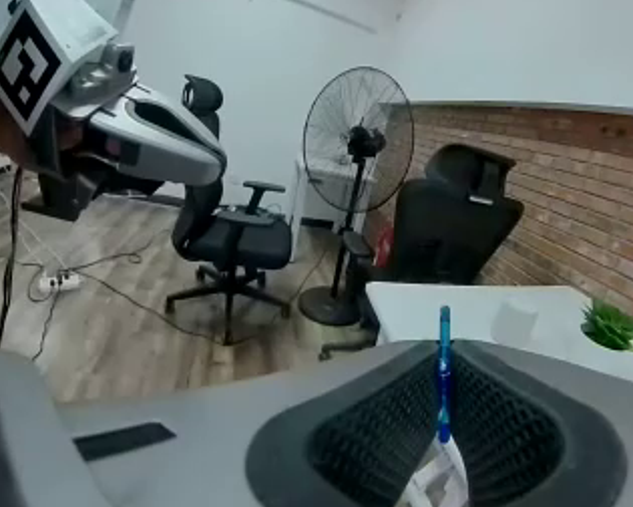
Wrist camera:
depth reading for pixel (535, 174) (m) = 1.05
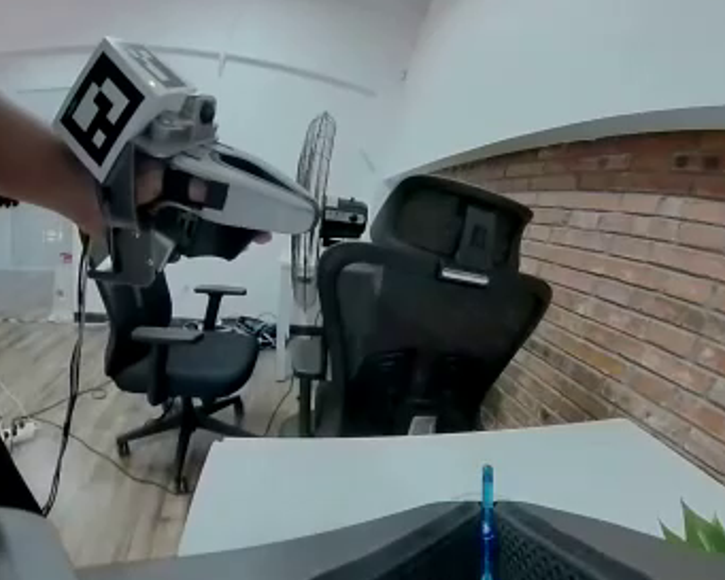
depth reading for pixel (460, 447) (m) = 0.43
